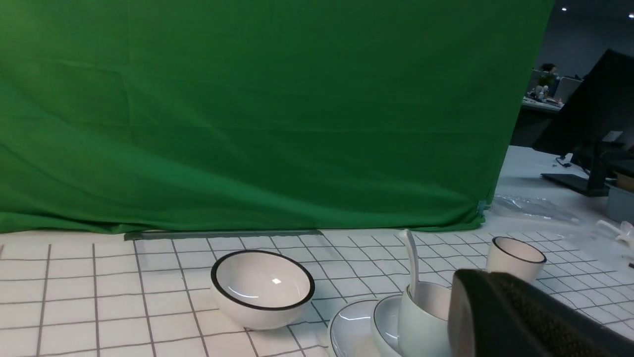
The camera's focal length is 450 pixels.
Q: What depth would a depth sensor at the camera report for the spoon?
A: Approximately 46.0 cm.
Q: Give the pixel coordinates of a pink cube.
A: I'd need a view that shows the pink cube, and this one doesn't.
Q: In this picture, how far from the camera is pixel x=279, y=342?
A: Approximately 46.6 cm.
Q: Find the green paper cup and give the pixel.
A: I'd need a view that shows the green paper cup, and this one doesn't.
